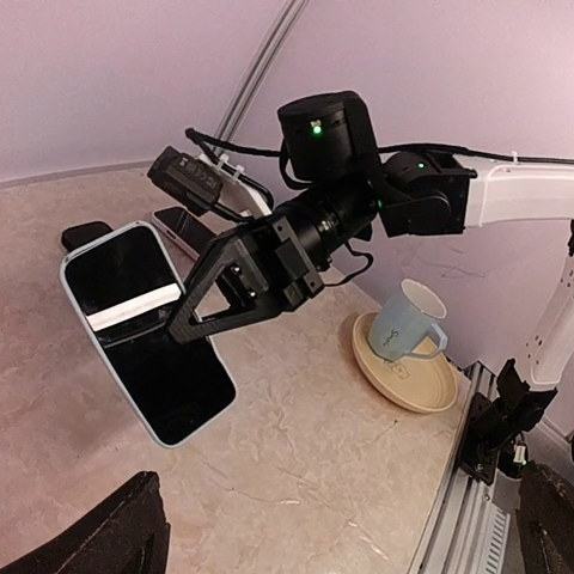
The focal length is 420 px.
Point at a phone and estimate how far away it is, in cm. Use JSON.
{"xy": [123, 286], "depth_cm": 25.3}
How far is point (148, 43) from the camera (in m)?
0.547
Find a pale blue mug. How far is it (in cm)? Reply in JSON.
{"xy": [413, 311], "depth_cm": 58.3}
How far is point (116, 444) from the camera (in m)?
0.326
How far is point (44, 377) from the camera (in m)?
0.326
